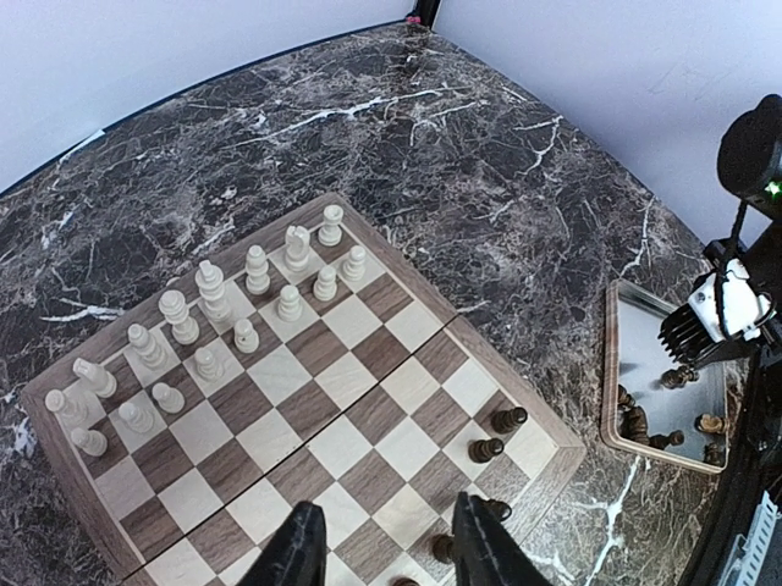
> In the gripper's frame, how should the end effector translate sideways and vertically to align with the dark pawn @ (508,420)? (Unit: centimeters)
Aligning the claw with the dark pawn @ (508,420) in the gripper's frame takes 7.7 cm right and 8.5 cm down.
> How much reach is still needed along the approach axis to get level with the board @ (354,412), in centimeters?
13.8 cm along the approach axis.
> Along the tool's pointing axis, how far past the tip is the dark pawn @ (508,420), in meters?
The dark pawn @ (508,420): 0.132 m.
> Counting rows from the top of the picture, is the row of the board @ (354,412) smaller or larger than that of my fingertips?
The row number is smaller for the board @ (354,412).
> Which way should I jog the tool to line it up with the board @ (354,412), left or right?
Left, judging by the image.
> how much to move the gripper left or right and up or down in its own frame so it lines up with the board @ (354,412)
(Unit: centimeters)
The alignment correction needed for the board @ (354,412) in gripper coordinates is 1.9 cm left and 8.1 cm down.
